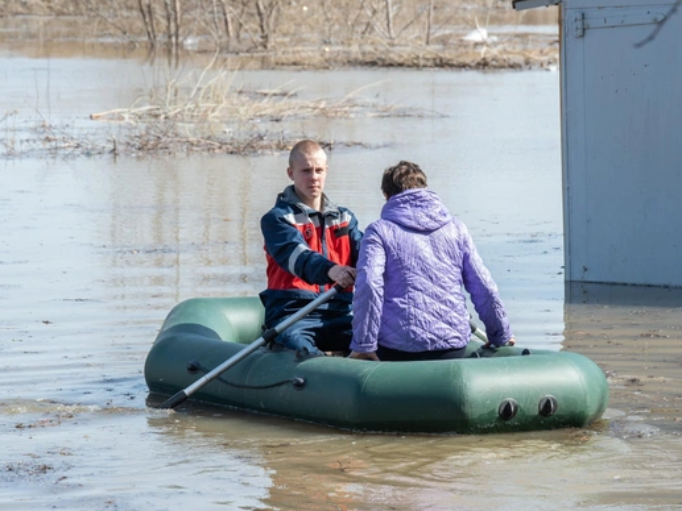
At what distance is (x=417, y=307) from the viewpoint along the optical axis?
44.2 feet

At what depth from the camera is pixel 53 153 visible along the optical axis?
37.9 metres

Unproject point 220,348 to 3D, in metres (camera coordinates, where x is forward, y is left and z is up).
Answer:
(14.97, 0.60, -0.47)

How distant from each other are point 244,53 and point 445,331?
6348cm

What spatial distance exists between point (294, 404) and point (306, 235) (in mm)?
993

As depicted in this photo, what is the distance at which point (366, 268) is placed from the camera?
43.5 ft

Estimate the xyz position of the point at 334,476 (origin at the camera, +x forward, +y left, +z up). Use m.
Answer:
(12.03, 0.03, -0.89)

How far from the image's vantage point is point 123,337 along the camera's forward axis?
1795 cm

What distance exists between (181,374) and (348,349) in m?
0.85

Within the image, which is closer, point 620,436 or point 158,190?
point 620,436

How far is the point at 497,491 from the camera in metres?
11.4

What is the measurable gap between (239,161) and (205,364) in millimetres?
21552

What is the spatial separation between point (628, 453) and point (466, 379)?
86 centimetres

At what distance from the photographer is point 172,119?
140 feet

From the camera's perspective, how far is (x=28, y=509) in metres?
11.2

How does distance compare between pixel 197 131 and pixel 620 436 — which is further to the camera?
pixel 197 131

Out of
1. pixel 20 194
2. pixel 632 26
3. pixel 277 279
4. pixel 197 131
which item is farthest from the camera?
pixel 197 131

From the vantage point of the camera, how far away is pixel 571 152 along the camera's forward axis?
2149 centimetres

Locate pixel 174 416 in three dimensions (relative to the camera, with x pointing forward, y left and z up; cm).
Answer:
(1450, 81, -79)

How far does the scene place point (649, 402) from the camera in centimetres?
1435

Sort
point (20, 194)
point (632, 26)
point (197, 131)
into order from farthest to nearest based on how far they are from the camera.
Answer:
point (197, 131), point (20, 194), point (632, 26)

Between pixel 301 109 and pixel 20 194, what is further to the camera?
pixel 301 109

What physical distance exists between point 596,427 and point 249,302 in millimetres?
3821
